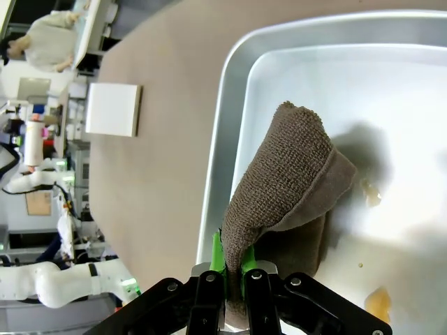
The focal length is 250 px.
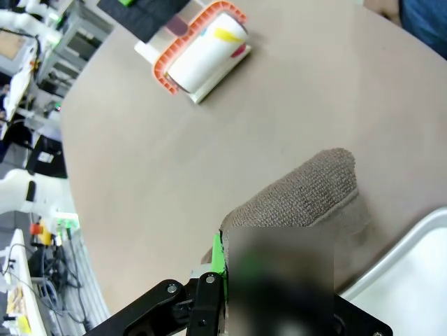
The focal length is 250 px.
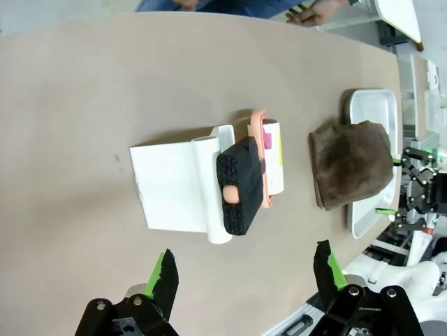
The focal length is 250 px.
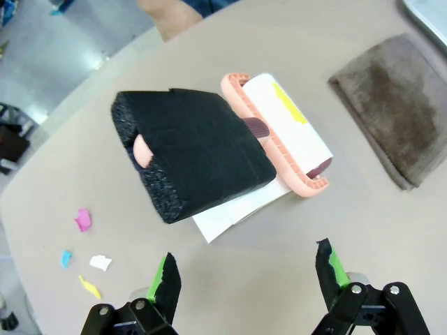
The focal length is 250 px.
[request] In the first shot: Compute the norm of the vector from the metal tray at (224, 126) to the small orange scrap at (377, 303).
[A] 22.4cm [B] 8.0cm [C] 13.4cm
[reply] A
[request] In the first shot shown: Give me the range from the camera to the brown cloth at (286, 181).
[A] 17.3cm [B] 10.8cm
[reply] B
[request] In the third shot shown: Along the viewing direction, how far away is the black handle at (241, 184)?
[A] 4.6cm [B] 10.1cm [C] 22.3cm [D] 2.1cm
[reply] C
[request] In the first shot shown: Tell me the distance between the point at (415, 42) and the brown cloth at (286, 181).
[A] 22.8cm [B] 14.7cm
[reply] B
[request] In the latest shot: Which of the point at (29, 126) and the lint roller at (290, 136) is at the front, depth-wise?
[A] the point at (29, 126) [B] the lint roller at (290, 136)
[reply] B
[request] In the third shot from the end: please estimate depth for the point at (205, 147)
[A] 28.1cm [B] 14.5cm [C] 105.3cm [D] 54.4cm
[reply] A
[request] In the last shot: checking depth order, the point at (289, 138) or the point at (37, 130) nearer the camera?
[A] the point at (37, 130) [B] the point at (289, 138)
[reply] B
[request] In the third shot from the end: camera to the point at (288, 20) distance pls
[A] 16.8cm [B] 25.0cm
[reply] B
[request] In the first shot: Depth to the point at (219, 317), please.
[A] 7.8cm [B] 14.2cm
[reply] A
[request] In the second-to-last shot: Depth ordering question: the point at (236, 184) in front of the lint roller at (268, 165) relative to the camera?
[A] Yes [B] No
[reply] A
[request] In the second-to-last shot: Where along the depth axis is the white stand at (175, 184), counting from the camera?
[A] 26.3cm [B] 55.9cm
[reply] A
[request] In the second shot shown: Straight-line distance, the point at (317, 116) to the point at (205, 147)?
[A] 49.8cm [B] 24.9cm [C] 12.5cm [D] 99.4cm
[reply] C
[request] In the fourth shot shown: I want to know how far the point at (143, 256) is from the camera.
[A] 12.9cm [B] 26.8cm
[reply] B
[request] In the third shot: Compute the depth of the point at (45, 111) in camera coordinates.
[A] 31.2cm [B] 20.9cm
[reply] B
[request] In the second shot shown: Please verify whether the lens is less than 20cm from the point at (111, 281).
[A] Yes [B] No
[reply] B
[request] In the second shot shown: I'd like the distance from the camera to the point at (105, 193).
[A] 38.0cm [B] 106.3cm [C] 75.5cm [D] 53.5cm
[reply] A
